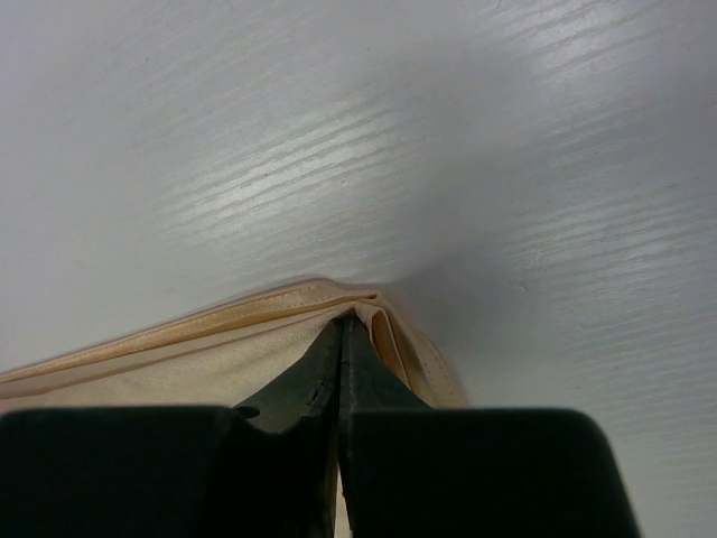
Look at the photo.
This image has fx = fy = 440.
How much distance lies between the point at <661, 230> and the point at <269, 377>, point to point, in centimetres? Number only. 13.7
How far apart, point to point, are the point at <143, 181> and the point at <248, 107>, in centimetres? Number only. 4.8
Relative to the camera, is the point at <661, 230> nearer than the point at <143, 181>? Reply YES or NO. YES
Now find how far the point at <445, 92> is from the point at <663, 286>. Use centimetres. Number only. 8.3
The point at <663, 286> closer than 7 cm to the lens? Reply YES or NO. NO
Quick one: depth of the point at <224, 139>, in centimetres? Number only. 14.0
